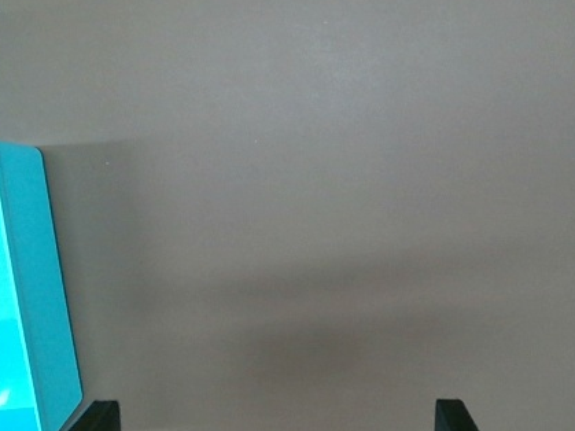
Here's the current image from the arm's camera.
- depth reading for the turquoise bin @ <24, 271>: 52 cm
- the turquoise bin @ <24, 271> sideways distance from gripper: left: 27 cm
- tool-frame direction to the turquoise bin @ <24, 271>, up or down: down
